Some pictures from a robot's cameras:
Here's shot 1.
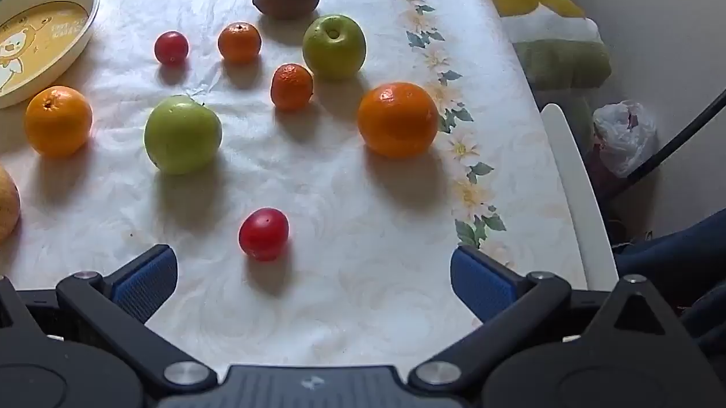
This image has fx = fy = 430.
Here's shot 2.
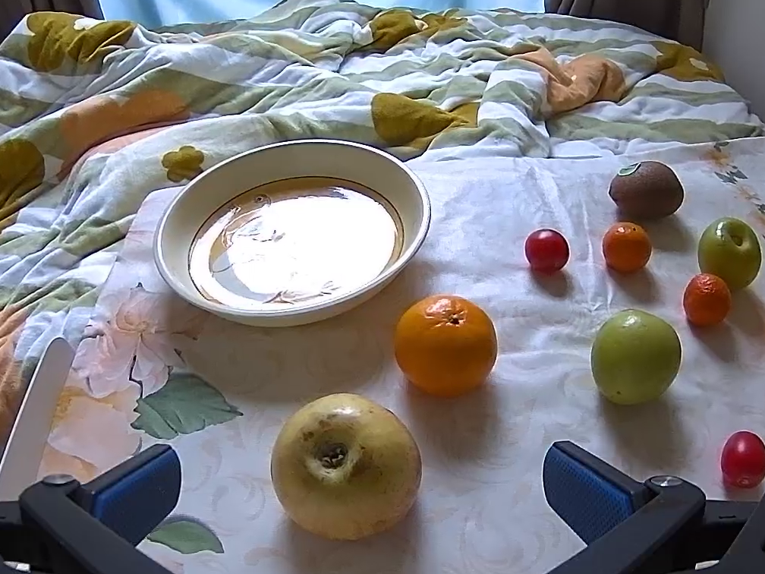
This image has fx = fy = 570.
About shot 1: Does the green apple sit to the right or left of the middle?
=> left
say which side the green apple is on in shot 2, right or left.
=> right
